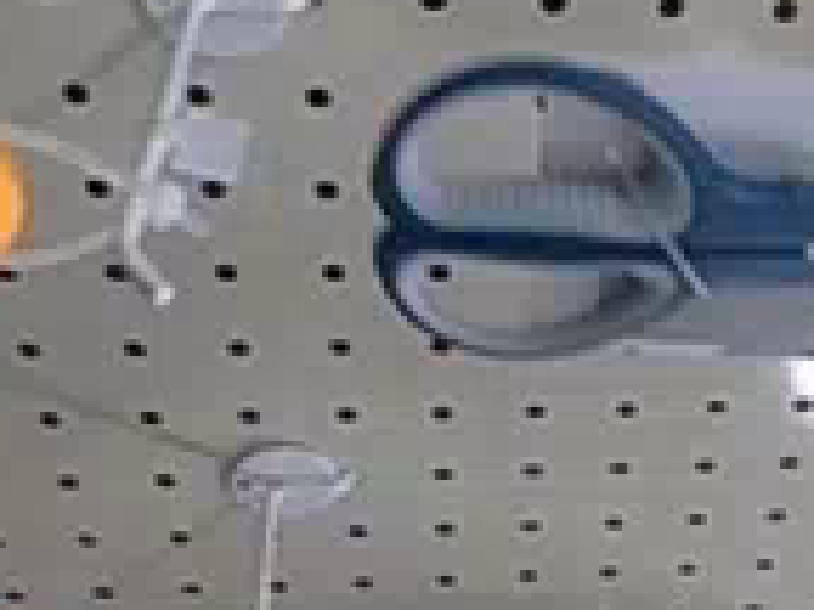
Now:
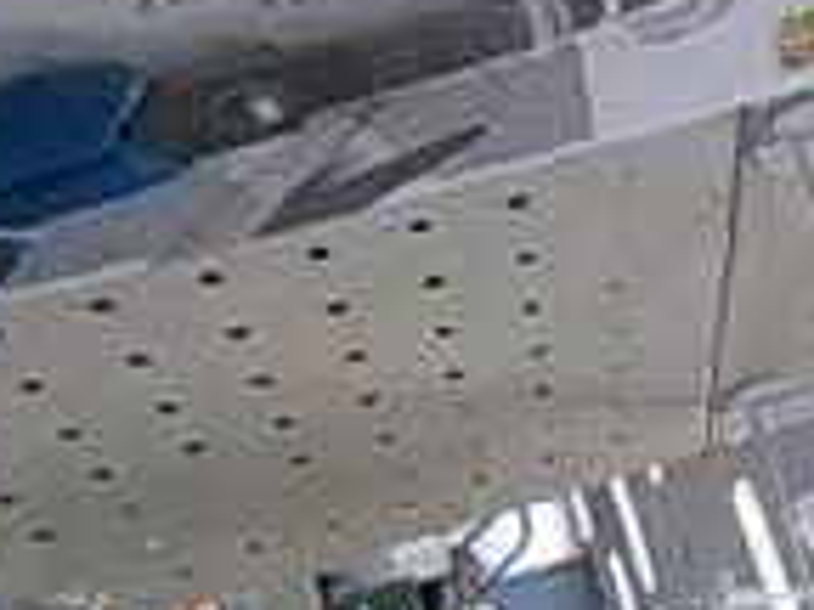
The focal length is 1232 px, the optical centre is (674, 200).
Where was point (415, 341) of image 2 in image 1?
[740, 567]
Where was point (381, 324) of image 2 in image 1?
[722, 544]
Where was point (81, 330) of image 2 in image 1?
[509, 488]
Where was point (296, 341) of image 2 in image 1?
[653, 541]
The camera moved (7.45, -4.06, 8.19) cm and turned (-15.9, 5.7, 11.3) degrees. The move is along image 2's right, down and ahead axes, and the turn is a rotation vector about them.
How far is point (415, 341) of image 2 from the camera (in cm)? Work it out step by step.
In image 1: (740, 567)
Lens distortion: small
With the camera's turn undone = (740, 567) rotated by (15.9, -5.7, -11.3) degrees = (652, 209)
Parallax in x = 652 - 415 = 237 px
Pixels from centre = 652 - 674 = -22 px
Depth = (focal length * move right - pixels from centre * move ahead) / parallax = (1232 * 7.45 - (-22) * 8.19) / 237 = (9178.4 - (-180.18)) / 237 = 9358.58 / 237 = 39.5 cm
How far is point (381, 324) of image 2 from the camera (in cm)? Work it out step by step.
In image 1: (722, 544)
Lens distortion: small
With the camera's turn undone = (722, 544) rotated by (15.9, -5.7, -11.3) degrees = (631, 192)
Parallax in x = 631 - 381 = 250 px
Pixels from centre = 631 - 674 = -43 px
Depth = (focal length * move right - pixels from centre * move ahead) / parallax = (1232 * 7.45 - (-43) * 8.19) / 250 = (9178.4 - (-352.17)) / 250 = 9530.57 / 250 = 38.1 cm
